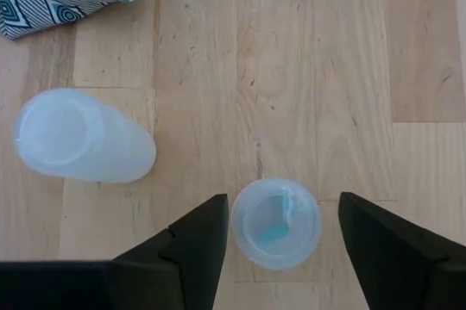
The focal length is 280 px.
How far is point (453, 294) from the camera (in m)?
0.052
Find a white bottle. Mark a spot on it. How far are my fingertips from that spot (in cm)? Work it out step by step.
Where the fingertips would meet: pixel (283, 205), depth ≈ 10.9 cm
White bottle: pixel (80, 142), depth ≈ 9.6 cm
Ahead = object depth − fingertip depth = 9.6 − 10.9 = -1.3 cm
Right of the fingertips ≈ -7.1 cm
Down from the fingertips ≈ -2.4 cm
Total distance = √(ahead² + right² + down²) = √((-1.3)² + (-7.1)² + (-2.4)²) = 7.6 cm
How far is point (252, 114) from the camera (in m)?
0.160
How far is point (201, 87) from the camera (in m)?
0.160
